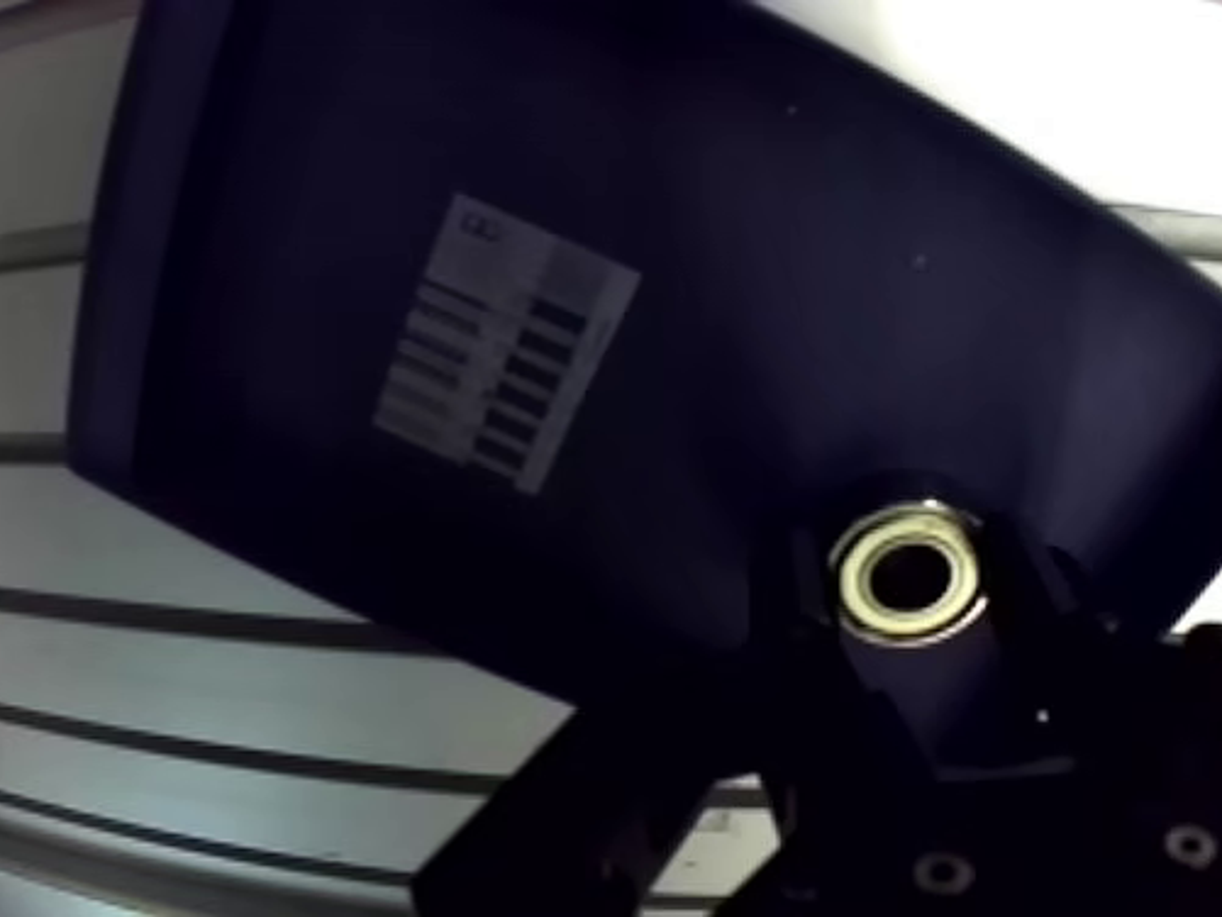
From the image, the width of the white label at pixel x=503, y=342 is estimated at 0.04 metres.
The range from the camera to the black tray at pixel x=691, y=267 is 0.16 metres.
